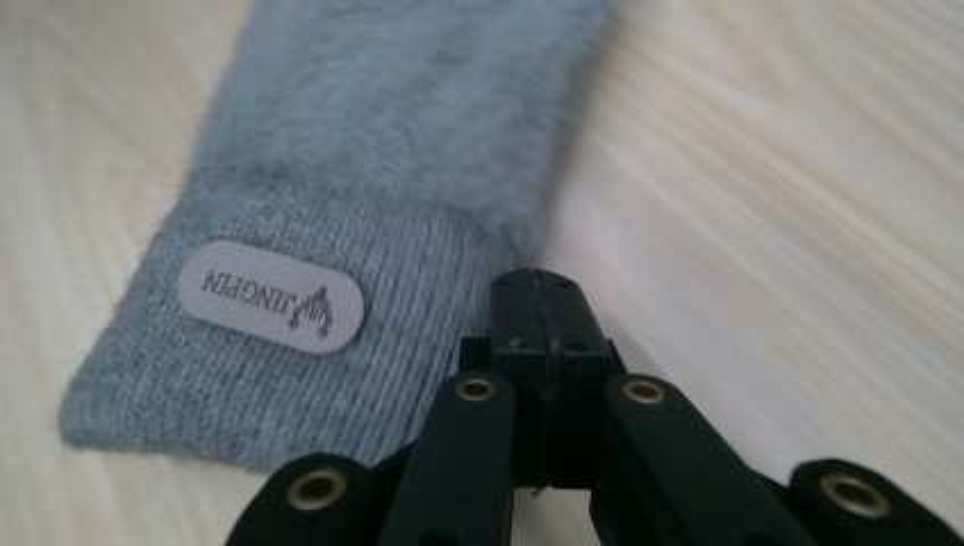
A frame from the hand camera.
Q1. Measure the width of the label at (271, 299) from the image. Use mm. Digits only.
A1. 17

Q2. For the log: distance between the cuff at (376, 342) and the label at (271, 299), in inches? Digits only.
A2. 0.9

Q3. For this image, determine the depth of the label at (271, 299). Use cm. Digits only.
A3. 9.8

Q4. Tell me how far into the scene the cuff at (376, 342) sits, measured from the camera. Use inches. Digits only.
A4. 3.7

